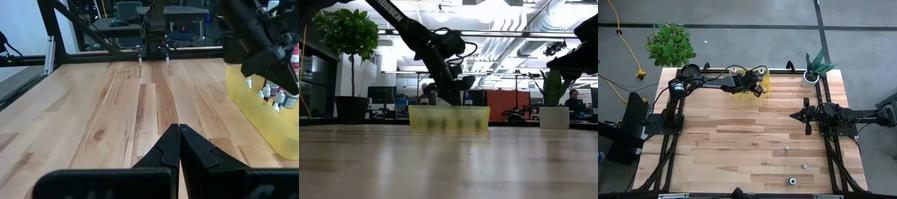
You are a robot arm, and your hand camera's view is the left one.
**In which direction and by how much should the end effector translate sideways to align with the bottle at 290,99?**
22.9 centimeters to the right.

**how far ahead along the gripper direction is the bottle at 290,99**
It's 21.7 centimeters.

